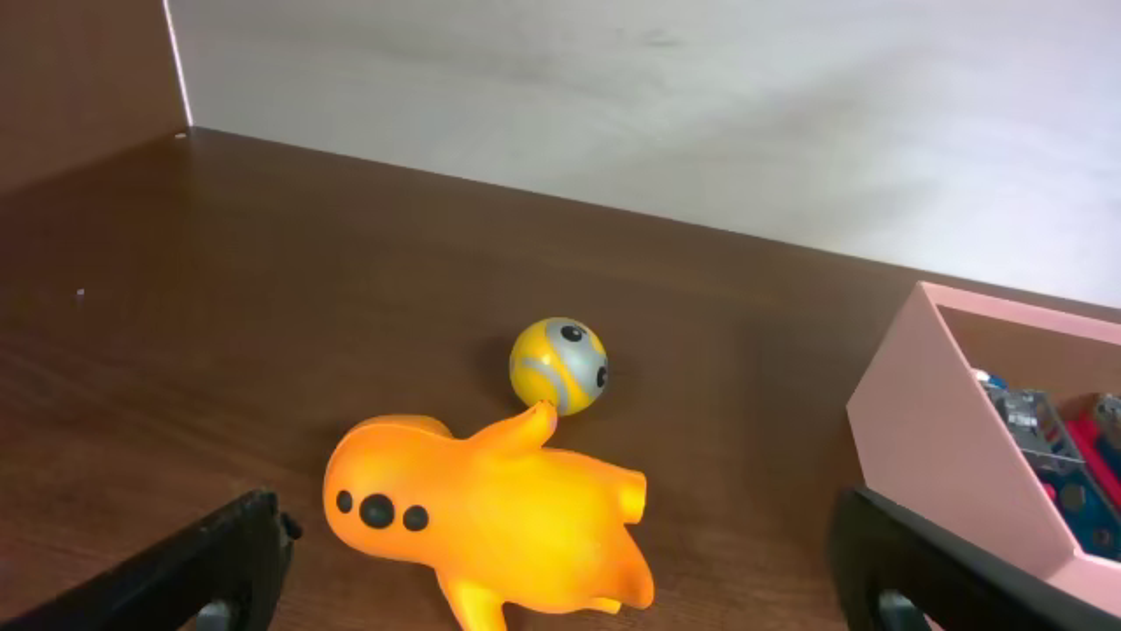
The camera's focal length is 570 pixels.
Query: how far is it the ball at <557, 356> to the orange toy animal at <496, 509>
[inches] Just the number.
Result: 4.2
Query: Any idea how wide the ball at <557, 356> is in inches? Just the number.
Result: 2.1
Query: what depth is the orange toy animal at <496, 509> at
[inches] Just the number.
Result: 8.4
